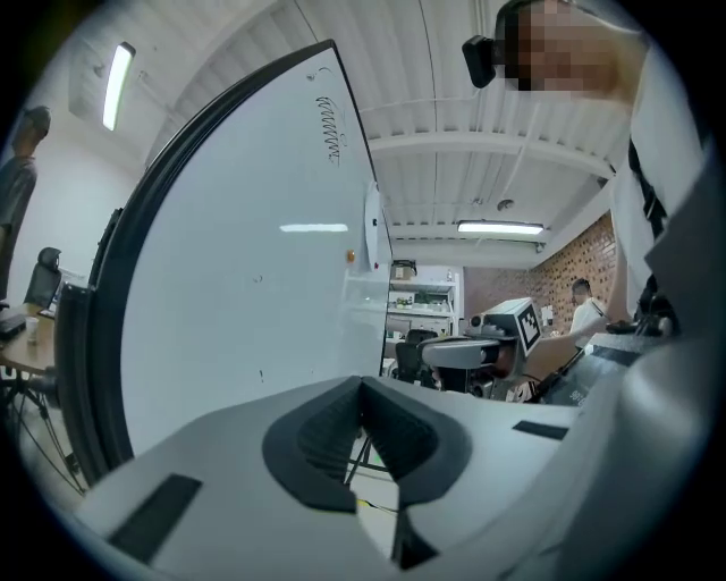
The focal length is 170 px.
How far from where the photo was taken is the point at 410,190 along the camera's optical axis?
7.256 ft

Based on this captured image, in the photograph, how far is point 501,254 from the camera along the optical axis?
2737mm

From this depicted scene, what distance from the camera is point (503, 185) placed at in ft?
5.47

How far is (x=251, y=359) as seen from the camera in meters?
0.16

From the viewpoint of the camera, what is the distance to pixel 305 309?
0.889ft

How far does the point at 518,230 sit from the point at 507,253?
3.481 ft

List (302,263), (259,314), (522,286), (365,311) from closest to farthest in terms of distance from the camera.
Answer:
1. (259,314)
2. (302,263)
3. (365,311)
4. (522,286)

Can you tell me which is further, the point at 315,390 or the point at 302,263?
the point at 302,263

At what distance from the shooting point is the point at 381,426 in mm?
81

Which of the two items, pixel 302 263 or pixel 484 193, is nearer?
pixel 302 263

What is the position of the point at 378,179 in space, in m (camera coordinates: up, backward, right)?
(1.515, -2.108, 0.190)

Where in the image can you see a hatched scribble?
(329, 127)

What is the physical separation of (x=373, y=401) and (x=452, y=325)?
2.84m

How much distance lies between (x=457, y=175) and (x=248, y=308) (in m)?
2.53

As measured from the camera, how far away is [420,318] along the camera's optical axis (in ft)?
9.31

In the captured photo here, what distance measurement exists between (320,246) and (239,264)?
16.9 centimetres

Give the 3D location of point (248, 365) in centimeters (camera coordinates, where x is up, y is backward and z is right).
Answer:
(-8.5, -15.9, -12.8)

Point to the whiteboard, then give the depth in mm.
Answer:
[238,261], 143 mm

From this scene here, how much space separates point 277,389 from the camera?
20.5cm
